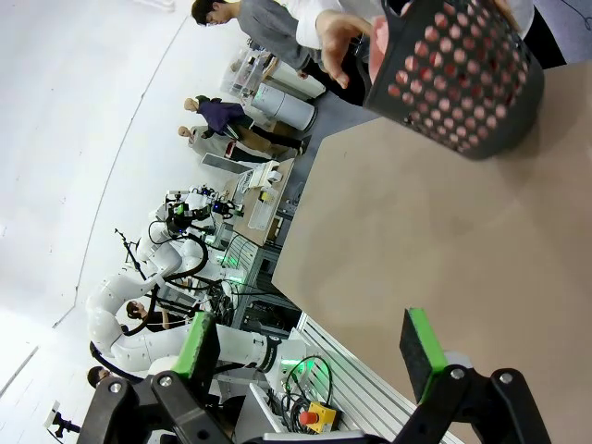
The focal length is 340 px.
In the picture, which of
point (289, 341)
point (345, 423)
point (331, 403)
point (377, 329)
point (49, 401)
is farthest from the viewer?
point (49, 401)

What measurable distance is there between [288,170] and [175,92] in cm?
244.0

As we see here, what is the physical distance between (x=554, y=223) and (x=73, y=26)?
4.82 meters

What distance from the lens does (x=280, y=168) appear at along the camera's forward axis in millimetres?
2155

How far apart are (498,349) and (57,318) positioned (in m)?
4.54

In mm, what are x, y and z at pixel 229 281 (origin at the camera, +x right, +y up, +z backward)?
(-442, -348, -2135)

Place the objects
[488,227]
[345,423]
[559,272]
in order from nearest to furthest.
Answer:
[559,272], [488,227], [345,423]

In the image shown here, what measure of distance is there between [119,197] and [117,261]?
2.576ft

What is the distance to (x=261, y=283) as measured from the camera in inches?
77.90

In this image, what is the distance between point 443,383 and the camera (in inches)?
3.57

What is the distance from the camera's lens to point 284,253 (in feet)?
4.02

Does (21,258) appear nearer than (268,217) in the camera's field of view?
No

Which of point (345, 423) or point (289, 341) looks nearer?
point (345, 423)

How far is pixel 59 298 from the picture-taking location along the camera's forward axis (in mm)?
3437

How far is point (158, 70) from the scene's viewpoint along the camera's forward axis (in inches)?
137.93

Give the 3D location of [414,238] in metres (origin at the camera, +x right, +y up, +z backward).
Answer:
(0.228, -0.019, -0.624)

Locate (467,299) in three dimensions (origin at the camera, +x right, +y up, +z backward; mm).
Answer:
(261, -109, -460)

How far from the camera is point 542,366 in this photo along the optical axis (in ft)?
1.00

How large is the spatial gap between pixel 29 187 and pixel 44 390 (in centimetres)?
247.7

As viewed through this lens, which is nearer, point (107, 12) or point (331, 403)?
point (331, 403)

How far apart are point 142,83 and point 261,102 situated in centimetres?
148.3

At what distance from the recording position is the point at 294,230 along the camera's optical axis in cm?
122.2

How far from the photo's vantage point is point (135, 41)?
10.869 ft
